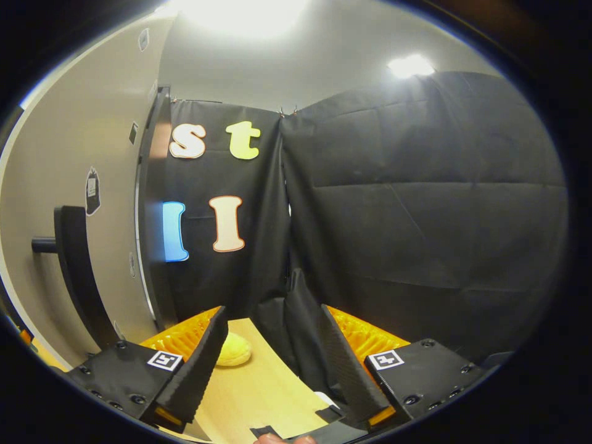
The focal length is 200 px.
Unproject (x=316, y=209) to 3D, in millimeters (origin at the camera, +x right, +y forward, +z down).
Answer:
(82, 803, -55)

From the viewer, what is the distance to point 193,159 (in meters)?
0.76

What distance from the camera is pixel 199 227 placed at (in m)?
0.79

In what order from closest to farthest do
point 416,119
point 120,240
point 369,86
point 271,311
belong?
1. point 120,240
2. point 416,119
3. point 369,86
4. point 271,311

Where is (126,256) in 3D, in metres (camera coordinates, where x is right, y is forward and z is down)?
(-0.244, 0.206, 0.057)

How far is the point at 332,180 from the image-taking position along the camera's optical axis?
758 mm

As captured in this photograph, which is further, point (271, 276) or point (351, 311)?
point (271, 276)

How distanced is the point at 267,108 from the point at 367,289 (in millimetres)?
1234

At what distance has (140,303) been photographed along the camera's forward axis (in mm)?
233

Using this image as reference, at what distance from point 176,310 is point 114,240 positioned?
75.9 cm

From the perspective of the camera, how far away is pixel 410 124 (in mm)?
536

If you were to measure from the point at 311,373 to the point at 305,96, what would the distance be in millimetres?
1992

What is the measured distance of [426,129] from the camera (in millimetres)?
496

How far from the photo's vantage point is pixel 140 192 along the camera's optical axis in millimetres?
251

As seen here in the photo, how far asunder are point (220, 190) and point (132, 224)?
24.95 inches

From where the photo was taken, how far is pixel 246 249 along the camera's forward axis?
0.94 meters

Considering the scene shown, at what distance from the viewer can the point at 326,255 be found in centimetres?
77.5

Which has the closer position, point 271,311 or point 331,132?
point 331,132

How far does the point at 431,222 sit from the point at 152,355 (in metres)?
0.66

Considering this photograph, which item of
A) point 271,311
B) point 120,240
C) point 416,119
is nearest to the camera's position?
point 120,240

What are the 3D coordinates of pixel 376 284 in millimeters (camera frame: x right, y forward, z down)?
(278, 607, 236)

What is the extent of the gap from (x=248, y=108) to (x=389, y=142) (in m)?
0.81
